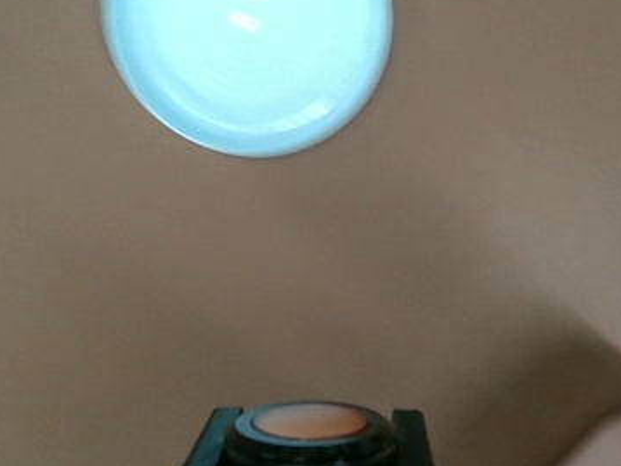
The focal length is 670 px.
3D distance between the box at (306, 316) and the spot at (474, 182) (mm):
Not in view.
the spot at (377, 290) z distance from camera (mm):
517
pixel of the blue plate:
(247, 11)
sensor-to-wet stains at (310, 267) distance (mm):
Not visible.
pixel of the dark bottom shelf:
Dark bottom shelf not found.
